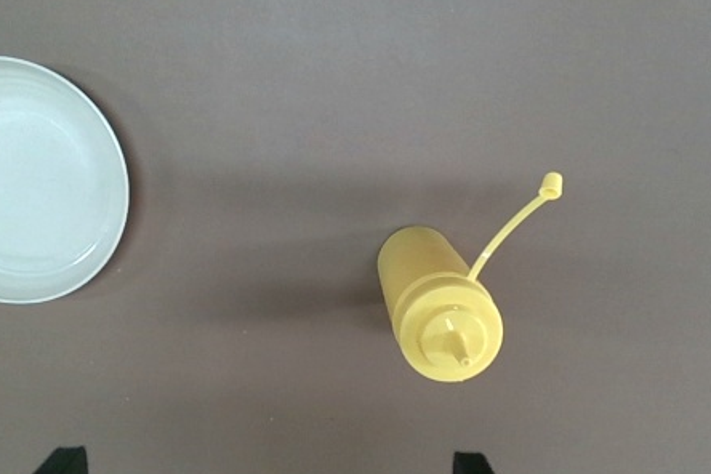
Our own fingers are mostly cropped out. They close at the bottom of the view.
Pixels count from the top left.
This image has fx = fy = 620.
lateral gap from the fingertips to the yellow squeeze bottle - Right 8.7 cm
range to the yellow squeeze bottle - 35.6 cm
